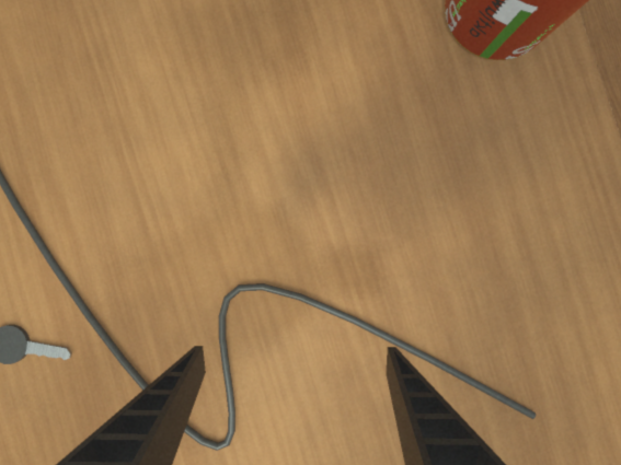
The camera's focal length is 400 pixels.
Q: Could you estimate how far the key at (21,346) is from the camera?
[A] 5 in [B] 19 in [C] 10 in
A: [C]
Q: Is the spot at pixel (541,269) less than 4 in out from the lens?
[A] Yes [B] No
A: [B]
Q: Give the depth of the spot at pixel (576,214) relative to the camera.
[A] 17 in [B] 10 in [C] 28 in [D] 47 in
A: [B]
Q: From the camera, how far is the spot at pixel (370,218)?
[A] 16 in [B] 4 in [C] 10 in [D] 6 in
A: [C]
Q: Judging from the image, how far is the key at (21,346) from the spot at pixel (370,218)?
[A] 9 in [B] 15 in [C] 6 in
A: [A]
